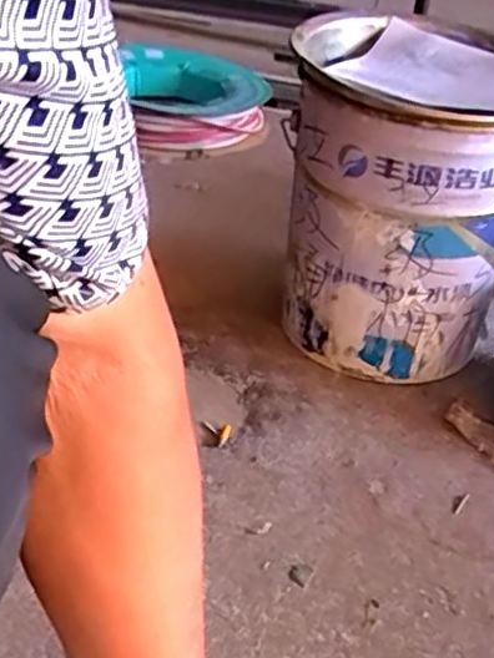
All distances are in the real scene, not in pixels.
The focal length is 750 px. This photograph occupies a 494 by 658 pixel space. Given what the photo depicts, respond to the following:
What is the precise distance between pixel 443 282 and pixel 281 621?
407 mm

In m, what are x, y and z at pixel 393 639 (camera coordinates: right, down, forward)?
(0.125, 0.266, 0.625)

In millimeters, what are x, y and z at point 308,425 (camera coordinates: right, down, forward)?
(70, 109, 841)

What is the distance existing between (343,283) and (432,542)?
30.6 centimetres

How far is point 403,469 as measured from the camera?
0.793 metres

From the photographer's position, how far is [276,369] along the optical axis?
91.3 centimetres

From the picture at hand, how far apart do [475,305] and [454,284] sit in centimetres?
6.7

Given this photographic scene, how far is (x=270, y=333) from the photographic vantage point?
98.9cm

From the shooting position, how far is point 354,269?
0.841 metres

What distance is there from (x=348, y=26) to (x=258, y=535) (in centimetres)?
60.5

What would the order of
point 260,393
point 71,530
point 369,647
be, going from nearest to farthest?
1. point 71,530
2. point 369,647
3. point 260,393

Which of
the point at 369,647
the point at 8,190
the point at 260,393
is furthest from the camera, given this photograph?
the point at 260,393

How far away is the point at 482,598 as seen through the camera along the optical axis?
0.667 metres

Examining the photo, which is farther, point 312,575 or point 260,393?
point 260,393

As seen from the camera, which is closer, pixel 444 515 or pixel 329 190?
pixel 444 515

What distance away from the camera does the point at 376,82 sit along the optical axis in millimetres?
808

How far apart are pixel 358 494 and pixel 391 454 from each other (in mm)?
75

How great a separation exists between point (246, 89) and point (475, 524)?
43.71 inches

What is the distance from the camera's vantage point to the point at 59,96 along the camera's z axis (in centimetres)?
18.7

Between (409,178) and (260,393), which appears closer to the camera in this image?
(409,178)

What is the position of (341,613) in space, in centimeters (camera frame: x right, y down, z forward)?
(8.3, 24.9, 64.4)

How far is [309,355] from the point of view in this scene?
37.15 inches

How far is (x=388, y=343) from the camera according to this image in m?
0.879
